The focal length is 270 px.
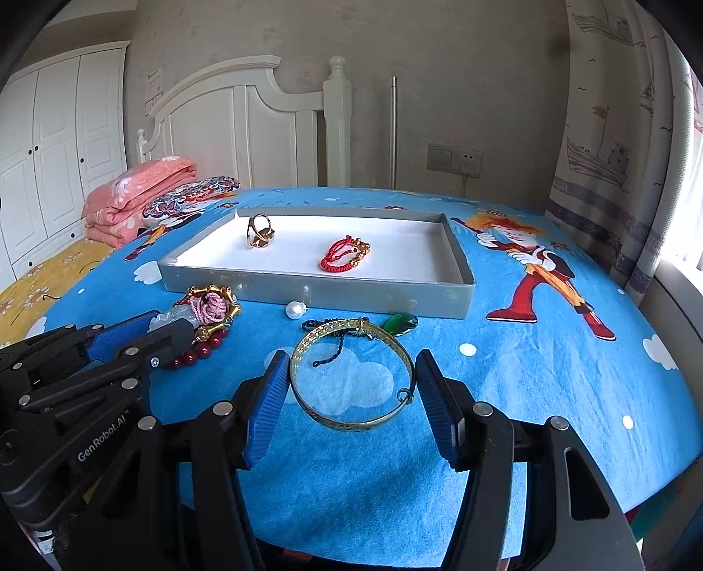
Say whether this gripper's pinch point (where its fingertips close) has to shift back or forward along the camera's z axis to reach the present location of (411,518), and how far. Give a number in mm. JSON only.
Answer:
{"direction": "back", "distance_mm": 42}

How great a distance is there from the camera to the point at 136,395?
0.221 ft

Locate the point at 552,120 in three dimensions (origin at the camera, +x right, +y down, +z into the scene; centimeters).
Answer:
(61.2, -52.6, 54.0)

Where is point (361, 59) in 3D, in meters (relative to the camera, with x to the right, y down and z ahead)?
(0.027, -0.777, 0.668)

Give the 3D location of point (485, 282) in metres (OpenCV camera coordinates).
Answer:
(0.134, -0.008, 0.252)

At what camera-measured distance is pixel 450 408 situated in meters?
0.077

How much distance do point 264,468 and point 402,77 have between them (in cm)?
97.4

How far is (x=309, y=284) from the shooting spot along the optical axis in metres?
0.205

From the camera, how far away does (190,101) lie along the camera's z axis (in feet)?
3.021

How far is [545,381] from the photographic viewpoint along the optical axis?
14.6cm

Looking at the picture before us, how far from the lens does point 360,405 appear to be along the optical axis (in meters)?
0.144

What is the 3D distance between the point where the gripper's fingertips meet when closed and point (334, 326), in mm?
26

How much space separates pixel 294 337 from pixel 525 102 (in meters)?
0.909

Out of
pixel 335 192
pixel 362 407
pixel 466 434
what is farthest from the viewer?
pixel 335 192

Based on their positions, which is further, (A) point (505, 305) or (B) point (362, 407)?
(A) point (505, 305)

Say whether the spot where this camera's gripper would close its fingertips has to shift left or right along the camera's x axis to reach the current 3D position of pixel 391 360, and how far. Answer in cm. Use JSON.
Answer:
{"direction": "right", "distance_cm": 2.4}

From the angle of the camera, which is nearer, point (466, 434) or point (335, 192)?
point (466, 434)

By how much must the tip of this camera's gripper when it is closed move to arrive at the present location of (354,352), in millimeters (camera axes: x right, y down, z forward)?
(-1, 5, 51)

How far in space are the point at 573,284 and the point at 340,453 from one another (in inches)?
12.41

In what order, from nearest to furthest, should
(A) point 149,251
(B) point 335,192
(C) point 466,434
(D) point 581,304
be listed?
(C) point 466,434 < (D) point 581,304 < (A) point 149,251 < (B) point 335,192

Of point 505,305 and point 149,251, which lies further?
point 149,251

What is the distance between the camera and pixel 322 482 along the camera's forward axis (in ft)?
0.343

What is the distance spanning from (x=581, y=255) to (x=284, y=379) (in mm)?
466

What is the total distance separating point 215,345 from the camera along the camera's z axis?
0.178 metres

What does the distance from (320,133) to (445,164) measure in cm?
44.5

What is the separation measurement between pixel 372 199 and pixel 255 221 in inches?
9.29

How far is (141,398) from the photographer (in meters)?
0.069
